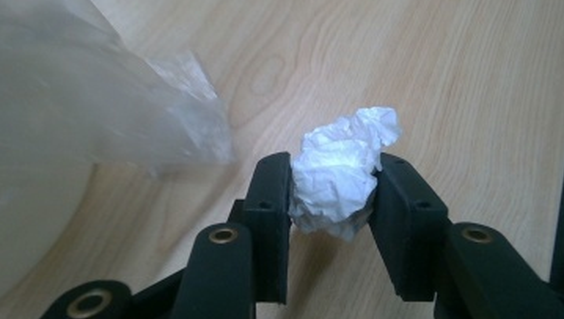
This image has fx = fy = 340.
[INFO] crumpled white paper ball (x, y): (343,168)
